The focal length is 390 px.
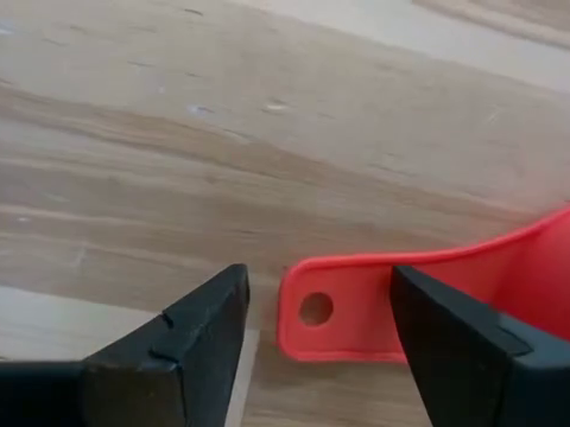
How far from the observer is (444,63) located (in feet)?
0.359

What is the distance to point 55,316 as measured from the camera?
4.07 inches

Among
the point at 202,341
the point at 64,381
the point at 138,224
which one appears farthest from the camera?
the point at 138,224

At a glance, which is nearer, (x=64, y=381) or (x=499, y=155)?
(x=64, y=381)

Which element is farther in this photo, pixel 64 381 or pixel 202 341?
pixel 202 341

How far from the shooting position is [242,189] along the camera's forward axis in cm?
10.6

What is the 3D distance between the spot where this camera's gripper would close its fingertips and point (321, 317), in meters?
0.011

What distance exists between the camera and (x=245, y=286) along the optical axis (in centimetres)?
10.2

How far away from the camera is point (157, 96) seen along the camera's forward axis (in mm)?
101

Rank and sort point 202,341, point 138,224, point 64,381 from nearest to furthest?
1. point 64,381
2. point 202,341
3. point 138,224

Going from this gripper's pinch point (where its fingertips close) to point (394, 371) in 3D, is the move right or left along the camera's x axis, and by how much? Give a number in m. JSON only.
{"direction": "right", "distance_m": 0.023}

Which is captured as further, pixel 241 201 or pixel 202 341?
pixel 241 201

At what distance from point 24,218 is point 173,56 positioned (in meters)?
0.058

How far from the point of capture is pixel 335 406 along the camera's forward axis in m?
0.115

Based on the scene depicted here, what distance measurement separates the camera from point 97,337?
0.105 meters

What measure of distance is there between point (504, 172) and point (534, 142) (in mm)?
13

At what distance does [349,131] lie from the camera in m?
0.108

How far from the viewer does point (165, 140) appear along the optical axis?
10.3 centimetres

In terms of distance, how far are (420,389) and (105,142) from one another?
99mm

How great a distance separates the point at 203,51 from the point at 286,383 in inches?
3.78

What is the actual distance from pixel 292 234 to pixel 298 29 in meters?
0.056

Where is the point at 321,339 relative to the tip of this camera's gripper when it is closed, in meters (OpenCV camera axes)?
(0.000, 0.018, 0.003)

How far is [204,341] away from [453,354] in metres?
0.047

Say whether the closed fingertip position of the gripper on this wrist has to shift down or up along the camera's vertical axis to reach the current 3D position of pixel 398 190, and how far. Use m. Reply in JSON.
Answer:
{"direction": "up", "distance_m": 0.026}

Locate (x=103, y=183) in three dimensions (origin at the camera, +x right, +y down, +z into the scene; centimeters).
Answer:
(-4.8, -0.8, 10.2)

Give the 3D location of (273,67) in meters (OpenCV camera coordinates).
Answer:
(-0.003, -0.040, 0.104)

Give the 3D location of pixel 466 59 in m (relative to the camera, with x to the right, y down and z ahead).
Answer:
(0.052, -0.044, 0.110)
